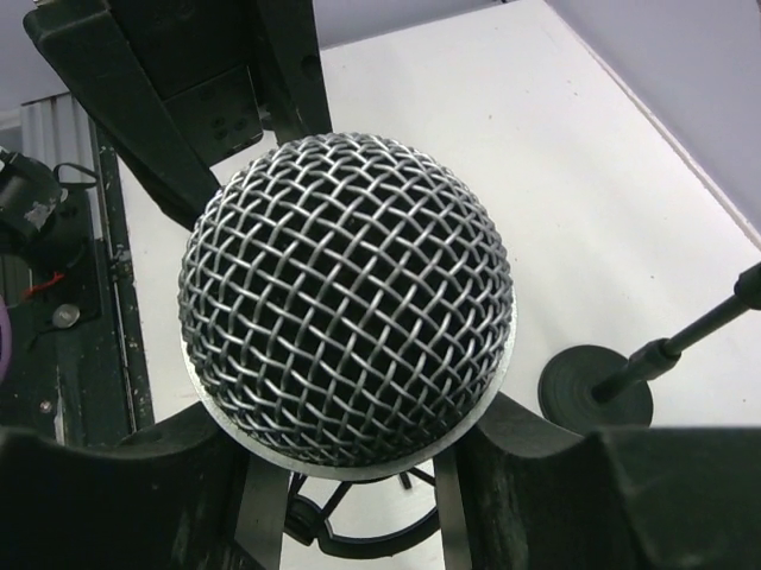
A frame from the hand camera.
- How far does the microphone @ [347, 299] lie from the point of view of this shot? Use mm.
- approx. 75 mm
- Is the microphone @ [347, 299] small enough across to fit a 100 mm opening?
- yes
